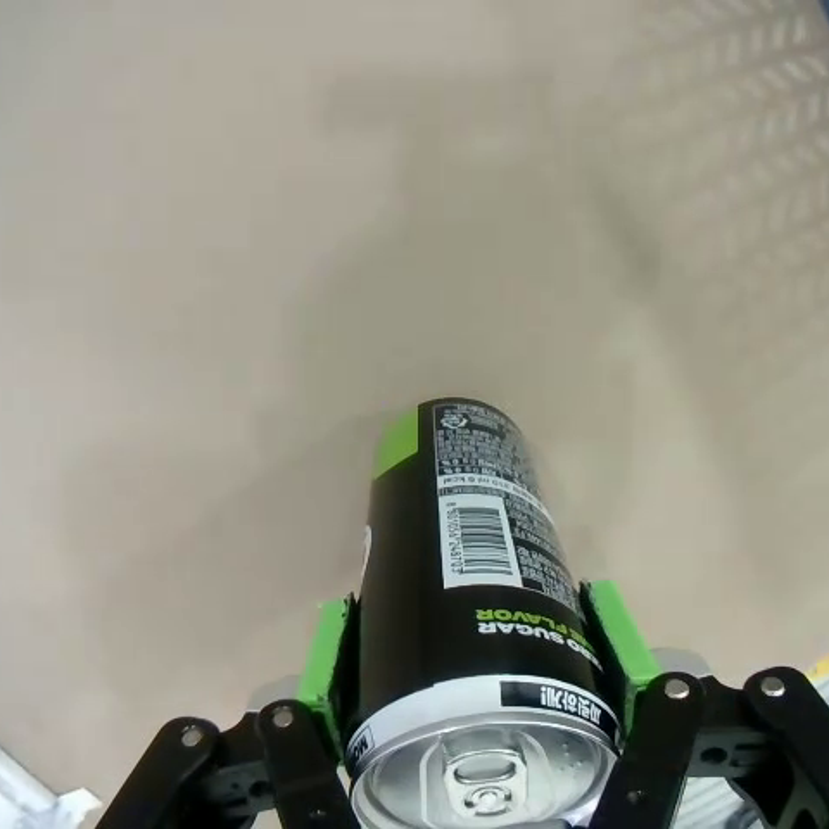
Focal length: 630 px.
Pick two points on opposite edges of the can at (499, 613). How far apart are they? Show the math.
True size ≈ 4.7 cm
Edge pixels: (360, 613), (581, 613)
Apparent size = 581 - 360 = 221 px
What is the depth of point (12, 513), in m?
0.238
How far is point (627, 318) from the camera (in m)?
0.232
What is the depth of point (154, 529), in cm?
24.5
